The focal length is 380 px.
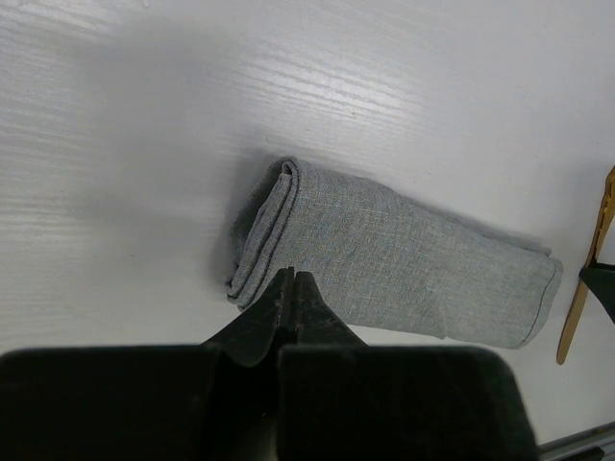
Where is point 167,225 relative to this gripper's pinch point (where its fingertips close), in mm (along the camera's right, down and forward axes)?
(-63, -21, 31)

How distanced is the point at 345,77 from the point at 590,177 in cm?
24.3

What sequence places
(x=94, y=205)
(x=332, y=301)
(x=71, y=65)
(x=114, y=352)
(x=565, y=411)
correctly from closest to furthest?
(x=114, y=352) < (x=71, y=65) < (x=94, y=205) < (x=332, y=301) < (x=565, y=411)

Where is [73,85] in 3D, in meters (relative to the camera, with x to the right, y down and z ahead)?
(-0.093, -0.059, 0.146)

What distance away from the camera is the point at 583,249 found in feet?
1.121

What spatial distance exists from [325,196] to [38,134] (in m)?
0.119

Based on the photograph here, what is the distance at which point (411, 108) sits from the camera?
21.1cm

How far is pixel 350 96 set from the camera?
7.62 inches

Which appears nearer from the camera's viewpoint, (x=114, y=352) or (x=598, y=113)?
(x=114, y=352)

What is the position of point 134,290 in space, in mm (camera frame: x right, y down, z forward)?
(-88, 27, 186)

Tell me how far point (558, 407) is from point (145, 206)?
1.716ft

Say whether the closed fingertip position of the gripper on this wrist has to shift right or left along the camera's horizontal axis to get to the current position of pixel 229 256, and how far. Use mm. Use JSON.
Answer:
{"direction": "left", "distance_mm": 37}

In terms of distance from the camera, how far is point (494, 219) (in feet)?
0.902

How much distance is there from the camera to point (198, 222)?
0.611ft

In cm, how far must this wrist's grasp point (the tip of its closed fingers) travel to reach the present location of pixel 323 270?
4.9

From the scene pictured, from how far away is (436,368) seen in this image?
0.033 meters

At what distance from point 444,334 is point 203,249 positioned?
0.174 m

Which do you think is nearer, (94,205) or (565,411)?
(94,205)

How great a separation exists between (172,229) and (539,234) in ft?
0.927

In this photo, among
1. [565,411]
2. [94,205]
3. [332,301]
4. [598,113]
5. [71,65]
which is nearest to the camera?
[71,65]

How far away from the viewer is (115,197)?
16.7 cm

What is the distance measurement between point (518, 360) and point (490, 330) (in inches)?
5.10

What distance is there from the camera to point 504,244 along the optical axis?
25.8 cm

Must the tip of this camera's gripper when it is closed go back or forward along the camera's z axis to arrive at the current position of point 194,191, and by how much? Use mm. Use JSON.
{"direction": "forward", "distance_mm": 30}

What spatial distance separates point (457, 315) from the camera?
9.99 inches

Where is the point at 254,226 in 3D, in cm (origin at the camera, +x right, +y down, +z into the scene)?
(-2.7, -0.5, 18.1)

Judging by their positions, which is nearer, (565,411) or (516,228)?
(516,228)
